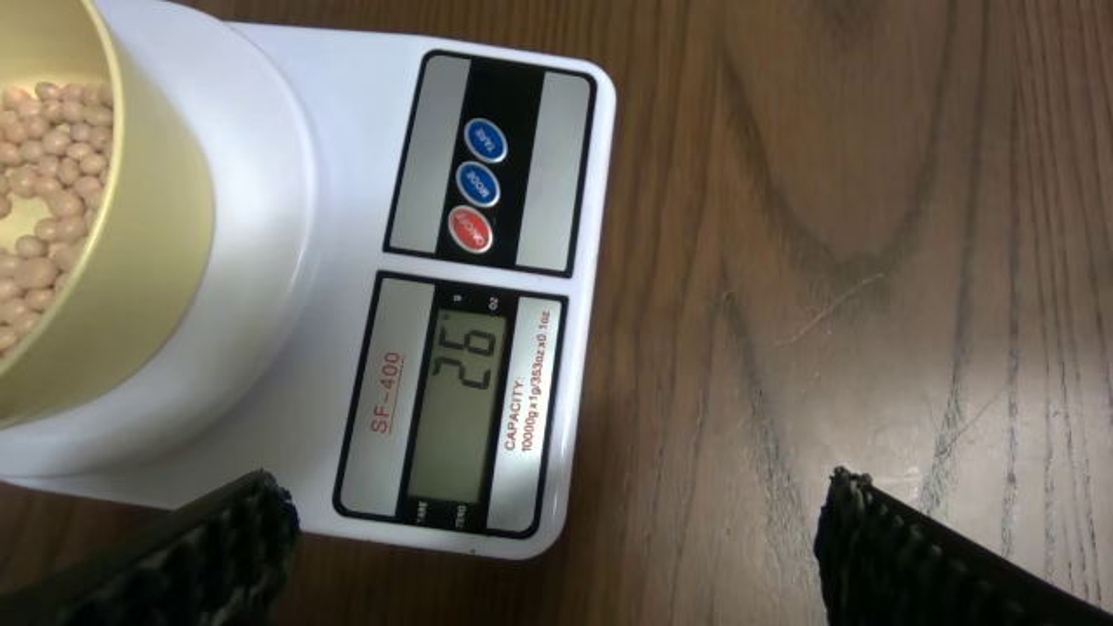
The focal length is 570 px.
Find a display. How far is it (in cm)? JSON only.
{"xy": [470, 332], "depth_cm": 16.1}
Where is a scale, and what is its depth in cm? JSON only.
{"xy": [407, 150], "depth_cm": 17.1}
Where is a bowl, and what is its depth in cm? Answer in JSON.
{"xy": [110, 320], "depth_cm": 11.4}
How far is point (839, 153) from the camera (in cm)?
18.5
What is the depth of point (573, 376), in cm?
16.1
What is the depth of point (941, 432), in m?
0.17
